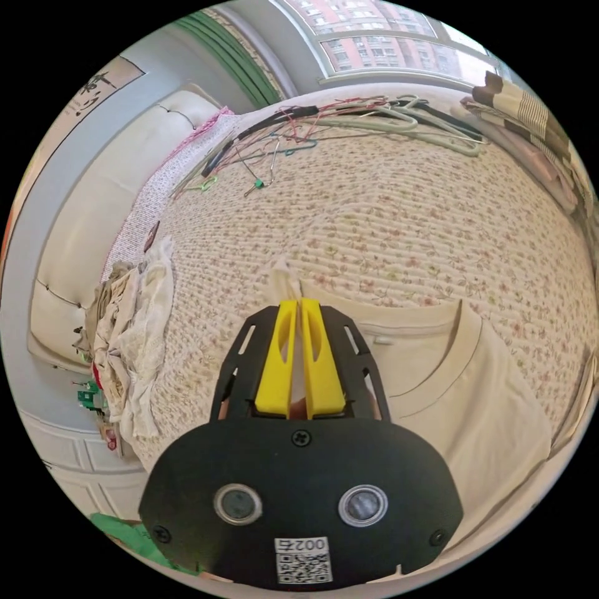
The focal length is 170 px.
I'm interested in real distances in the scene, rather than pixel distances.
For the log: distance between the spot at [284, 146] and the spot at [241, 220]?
10.7 in

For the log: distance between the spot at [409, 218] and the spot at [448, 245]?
2.3 in

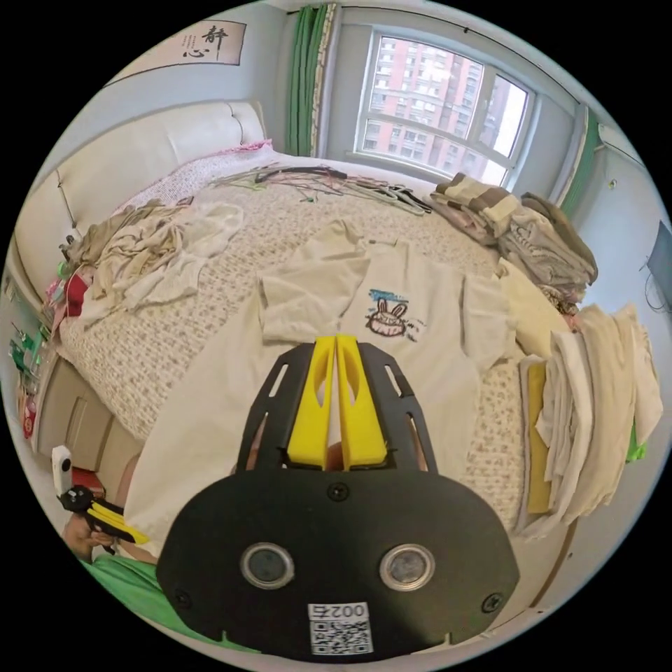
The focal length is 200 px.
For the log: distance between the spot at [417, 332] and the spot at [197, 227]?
23.0 in

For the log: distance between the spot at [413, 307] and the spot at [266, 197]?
29.8 in

